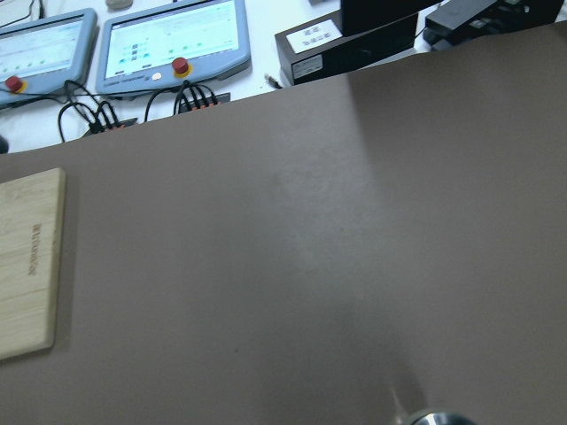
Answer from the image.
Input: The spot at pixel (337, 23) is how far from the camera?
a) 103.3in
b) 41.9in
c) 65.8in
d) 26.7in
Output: d
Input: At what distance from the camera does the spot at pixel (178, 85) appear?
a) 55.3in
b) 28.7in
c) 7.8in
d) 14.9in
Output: b
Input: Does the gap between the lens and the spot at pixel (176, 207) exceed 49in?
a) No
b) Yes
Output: a
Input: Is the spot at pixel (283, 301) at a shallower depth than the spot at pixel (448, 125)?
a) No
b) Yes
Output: b
